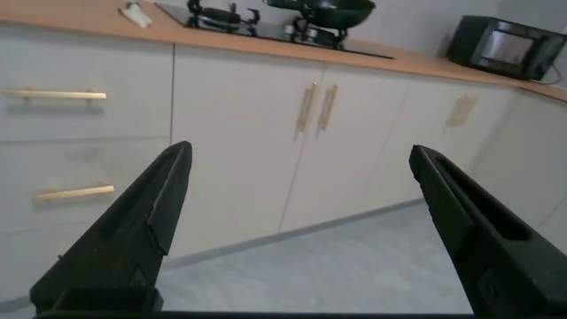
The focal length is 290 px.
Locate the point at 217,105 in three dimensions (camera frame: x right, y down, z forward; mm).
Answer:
(-154, -135, 702)

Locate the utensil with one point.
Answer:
(134, 13)

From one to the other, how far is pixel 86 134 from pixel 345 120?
28.95 inches

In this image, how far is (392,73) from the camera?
96.0 cm

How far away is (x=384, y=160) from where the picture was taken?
125.1 cm

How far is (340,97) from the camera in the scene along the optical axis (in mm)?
904

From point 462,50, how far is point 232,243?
1.43m

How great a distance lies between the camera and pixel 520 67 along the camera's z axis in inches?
54.86

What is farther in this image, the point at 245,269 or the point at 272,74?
the point at 245,269

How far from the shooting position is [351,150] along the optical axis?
1.09 m

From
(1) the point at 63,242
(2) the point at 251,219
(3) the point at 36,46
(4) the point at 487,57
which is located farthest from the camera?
(4) the point at 487,57

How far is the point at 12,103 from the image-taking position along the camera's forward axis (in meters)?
0.51

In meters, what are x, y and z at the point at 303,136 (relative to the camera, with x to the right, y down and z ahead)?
(0.070, -0.078, 0.924)

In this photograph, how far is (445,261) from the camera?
1.36 m

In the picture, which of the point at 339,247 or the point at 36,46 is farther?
the point at 339,247

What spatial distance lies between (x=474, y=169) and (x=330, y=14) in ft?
4.29

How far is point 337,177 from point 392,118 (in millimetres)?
308

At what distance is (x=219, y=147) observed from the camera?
2.549ft
